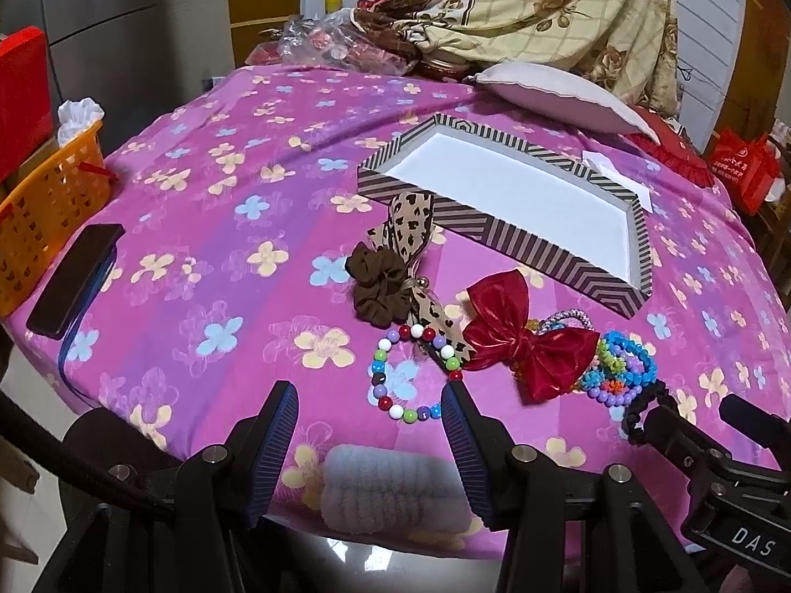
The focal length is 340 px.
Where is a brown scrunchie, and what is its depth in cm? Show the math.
Location: (383, 302)
Edge pixels: (371, 249), (389, 326)
Apparent size = √((389 - 371)² + (326 - 249)²) = 79 px
True size ≈ 5.8 cm
Distance from the camera = focal length × true size / apparent size = 340 × 5.8 / 79 = 25.0 cm
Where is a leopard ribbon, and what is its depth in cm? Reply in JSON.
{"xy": [407, 229], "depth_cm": 25.8}
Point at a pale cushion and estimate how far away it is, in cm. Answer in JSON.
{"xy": [561, 95], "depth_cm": 48.5}
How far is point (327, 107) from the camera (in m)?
0.56
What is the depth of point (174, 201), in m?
0.35
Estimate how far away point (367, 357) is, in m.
0.24
